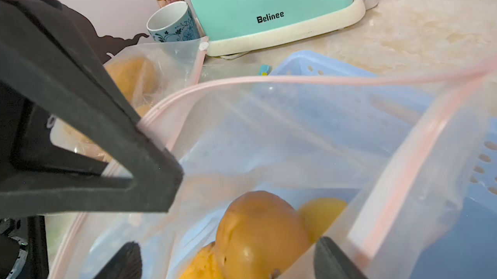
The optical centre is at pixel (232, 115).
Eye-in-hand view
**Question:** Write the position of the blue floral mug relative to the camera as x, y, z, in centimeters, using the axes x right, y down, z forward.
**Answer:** (-9.2, -12.2, 42.4)

